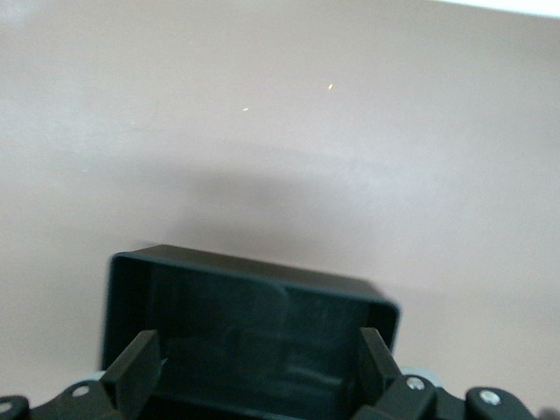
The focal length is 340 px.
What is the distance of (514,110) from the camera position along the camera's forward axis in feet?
1.38

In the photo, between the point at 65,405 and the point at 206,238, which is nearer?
the point at 65,405

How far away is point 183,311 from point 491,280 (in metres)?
0.41

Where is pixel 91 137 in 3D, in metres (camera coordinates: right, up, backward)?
(-0.264, 0.102, -0.465)

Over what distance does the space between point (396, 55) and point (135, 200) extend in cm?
39.5

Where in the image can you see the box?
(253, 268)

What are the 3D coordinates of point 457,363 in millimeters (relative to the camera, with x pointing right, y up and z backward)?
(237, -206, -455)

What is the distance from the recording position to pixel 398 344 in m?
0.46

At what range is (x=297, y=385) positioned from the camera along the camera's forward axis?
0.45 m

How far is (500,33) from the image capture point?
41.2cm

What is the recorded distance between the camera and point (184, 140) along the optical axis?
455mm

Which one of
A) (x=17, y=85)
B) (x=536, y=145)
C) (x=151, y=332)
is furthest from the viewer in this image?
(x=17, y=85)

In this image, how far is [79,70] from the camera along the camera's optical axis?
17.99 inches

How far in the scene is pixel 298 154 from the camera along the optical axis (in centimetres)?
44.5

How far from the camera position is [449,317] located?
450 millimetres

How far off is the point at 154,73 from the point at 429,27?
358mm

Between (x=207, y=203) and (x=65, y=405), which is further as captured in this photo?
(x=207, y=203)

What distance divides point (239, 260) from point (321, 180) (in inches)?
5.87
